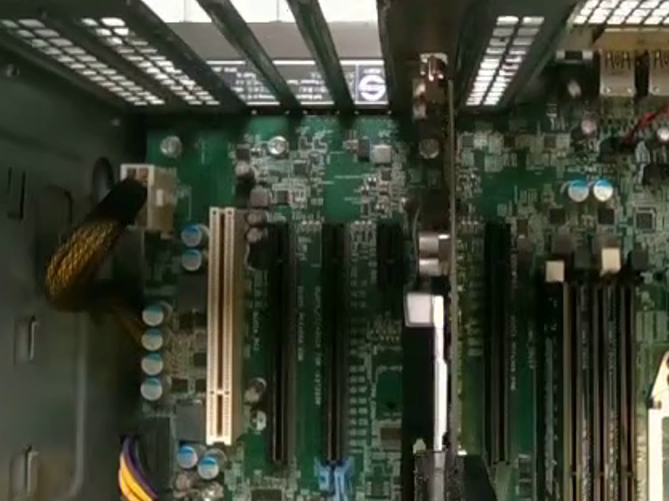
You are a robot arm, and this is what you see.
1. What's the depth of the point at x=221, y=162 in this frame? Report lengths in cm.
25.0 cm
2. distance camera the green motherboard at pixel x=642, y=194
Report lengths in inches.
9.1 in
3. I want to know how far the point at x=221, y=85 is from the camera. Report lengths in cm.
21.6 cm
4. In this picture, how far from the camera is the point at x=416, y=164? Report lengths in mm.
242 mm
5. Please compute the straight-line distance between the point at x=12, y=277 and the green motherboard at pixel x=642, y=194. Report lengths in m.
0.216 m
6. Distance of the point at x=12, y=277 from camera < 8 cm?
No
